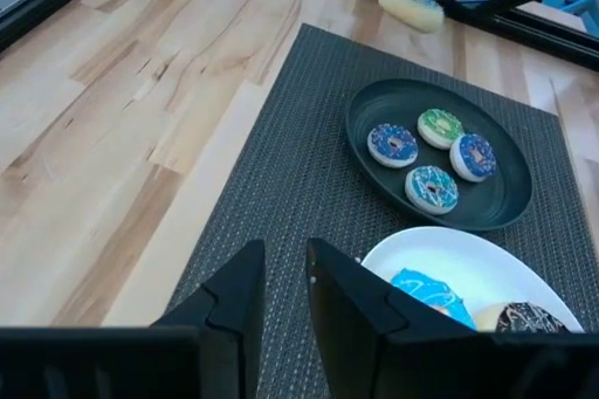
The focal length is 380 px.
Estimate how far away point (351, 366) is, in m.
0.071
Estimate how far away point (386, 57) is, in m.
0.498
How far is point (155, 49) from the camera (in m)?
0.419
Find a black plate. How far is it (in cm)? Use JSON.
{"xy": [393, 101], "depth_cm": 42.2}
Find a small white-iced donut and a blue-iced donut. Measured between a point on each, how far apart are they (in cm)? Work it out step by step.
Small white-iced donut: pixel (432, 192), depth ≈ 34.7 cm
Blue-iced donut: pixel (393, 146), depth ≈ 36.8 cm
Gap across the image ≈ 5.3 cm
Depth gap = 36.8 - 34.7 = 2.1 cm
Total distance = √(gap across the image² + depth gap²) = √(5.3² + 2.1²) = 5.7 cm
